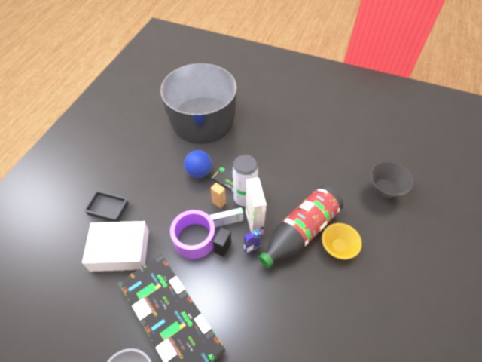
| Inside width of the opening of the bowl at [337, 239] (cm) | 7.4cm |
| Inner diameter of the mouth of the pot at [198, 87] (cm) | 18.5cm |
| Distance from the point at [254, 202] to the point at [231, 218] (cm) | 11.8cm |
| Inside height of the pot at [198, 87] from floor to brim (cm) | 11.0cm |
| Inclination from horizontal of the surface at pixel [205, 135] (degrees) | 83 degrees |
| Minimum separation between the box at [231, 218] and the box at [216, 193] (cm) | 3.3cm |
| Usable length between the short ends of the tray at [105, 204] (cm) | 7.4cm |
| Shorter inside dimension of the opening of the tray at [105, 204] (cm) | 5.1cm |
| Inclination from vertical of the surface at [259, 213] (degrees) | 0 degrees |
